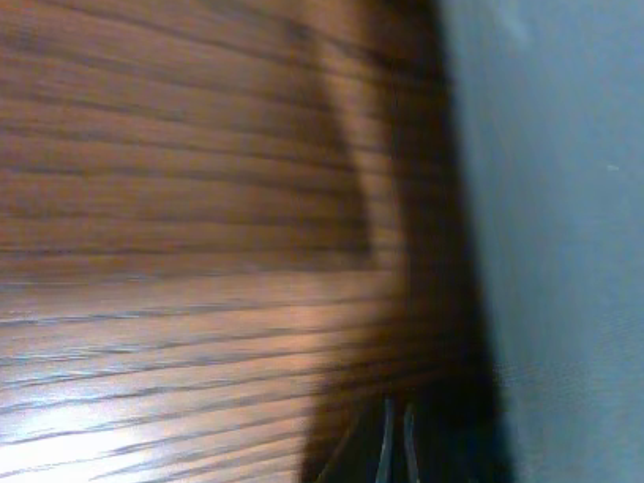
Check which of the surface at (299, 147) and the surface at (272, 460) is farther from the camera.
The surface at (272, 460) is the farther one.
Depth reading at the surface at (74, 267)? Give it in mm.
It's roughly 93 mm from the lens.
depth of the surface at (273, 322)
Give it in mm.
Maybe 115 mm.
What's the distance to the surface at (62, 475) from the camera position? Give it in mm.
Maybe 102 mm.
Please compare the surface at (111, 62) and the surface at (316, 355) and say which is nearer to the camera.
Closer: the surface at (111, 62)
